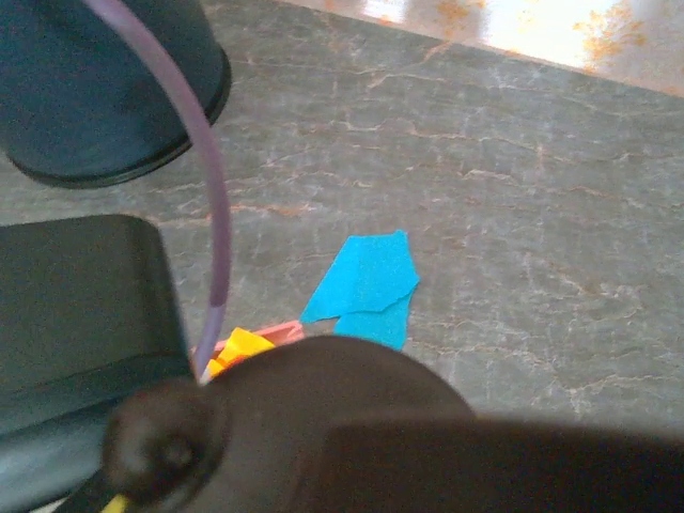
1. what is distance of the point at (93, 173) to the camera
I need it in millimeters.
358 mm
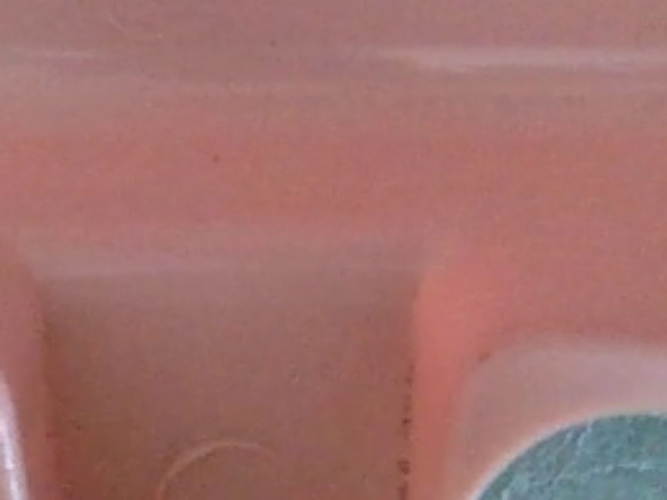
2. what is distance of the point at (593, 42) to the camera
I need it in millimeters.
80 mm
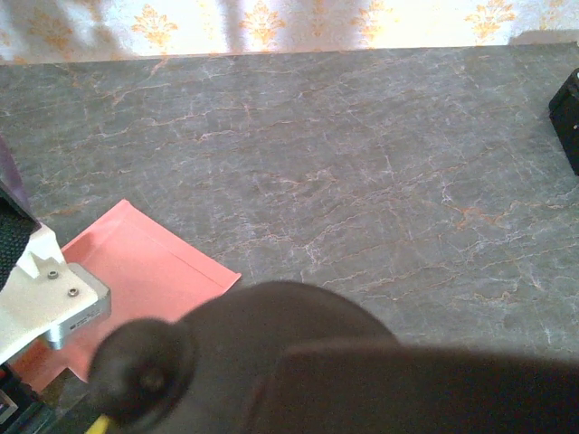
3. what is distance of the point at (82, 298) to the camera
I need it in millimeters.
215 mm
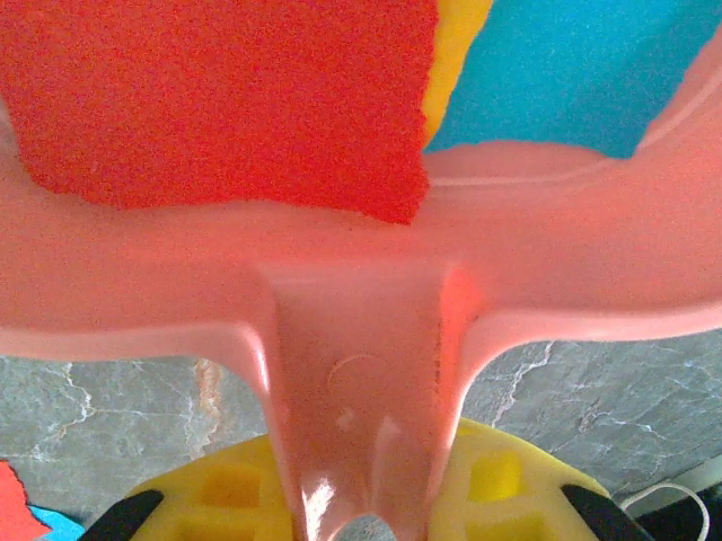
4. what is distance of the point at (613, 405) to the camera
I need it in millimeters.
138 mm
